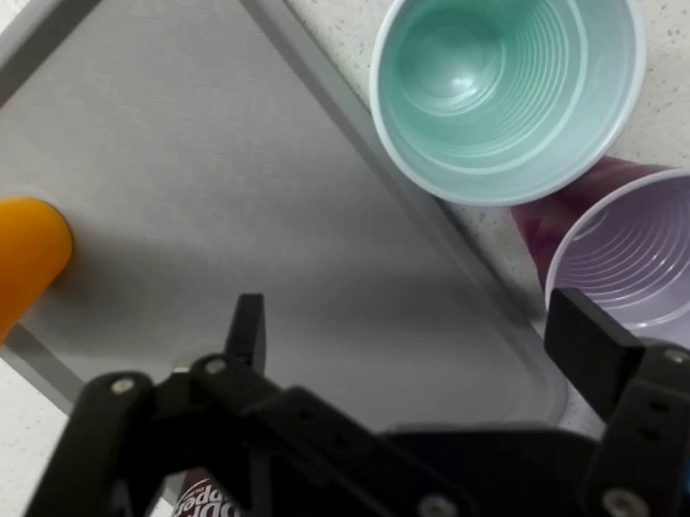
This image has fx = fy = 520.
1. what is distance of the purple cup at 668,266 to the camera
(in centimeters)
About 26.9 cm from the camera.
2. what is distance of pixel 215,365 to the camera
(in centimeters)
About 11.2 cm from the camera.
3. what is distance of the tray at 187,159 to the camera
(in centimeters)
About 31.3 cm from the camera.
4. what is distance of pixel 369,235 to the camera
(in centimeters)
About 33.1 cm from the camera.
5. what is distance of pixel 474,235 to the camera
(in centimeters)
About 33.4 cm from the camera.
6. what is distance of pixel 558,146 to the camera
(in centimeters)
About 22.1 cm from the camera.
